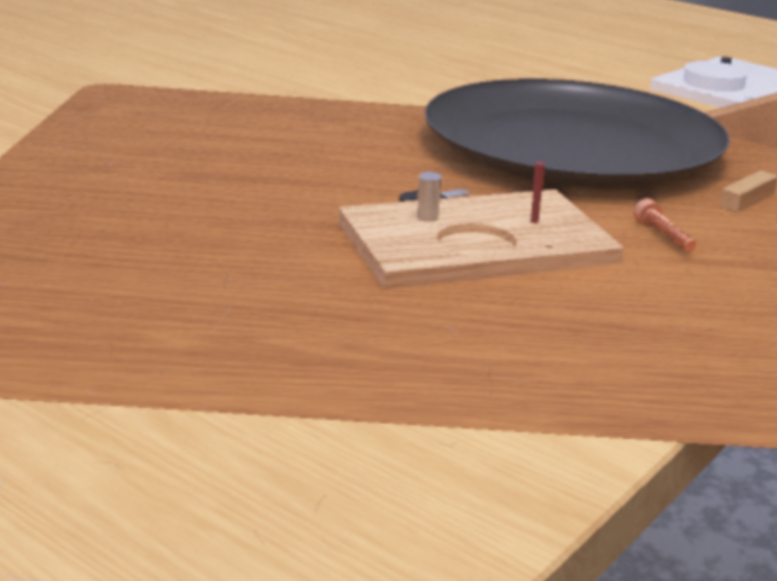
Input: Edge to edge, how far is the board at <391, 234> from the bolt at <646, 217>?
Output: Roughly 34 mm.
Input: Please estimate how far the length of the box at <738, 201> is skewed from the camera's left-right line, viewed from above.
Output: Roughly 45 deg.
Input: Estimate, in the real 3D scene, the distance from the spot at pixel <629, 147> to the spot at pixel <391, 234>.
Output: Roughly 247 mm.
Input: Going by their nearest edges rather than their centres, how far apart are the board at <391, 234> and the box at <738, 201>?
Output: Roughly 102 mm.
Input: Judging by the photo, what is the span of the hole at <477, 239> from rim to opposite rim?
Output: Roughly 43 mm.
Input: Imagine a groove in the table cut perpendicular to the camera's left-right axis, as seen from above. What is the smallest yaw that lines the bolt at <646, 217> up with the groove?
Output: Roughly 19 deg.
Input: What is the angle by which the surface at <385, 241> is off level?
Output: Roughly 0 deg.
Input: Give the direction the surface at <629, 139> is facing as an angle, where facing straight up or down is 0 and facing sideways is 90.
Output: Roughly 0 deg.
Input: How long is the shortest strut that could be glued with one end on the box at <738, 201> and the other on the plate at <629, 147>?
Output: Roughly 23 mm.
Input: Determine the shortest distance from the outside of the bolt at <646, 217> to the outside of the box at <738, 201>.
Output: Roughly 54 mm.
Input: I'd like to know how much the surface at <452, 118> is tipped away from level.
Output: Roughly 28 deg.
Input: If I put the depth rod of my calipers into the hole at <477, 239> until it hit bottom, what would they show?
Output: Roughly 6 mm.
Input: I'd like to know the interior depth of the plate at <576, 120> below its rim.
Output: Roughly 18 mm.
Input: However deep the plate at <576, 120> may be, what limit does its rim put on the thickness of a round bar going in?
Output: Roughly 208 mm.
